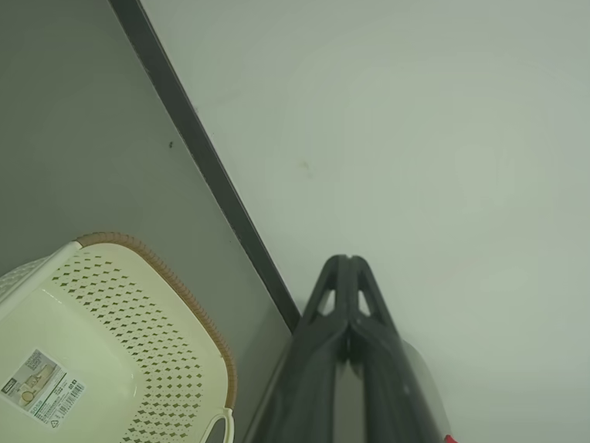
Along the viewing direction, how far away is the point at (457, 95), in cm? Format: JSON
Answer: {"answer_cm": 55}
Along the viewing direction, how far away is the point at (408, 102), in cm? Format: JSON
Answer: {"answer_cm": 58}
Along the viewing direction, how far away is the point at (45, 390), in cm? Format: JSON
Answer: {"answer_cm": 46}
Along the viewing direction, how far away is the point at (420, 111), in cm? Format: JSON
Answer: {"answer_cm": 58}
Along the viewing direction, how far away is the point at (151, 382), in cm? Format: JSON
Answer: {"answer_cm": 53}
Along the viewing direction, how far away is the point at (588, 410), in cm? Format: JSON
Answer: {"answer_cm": 75}
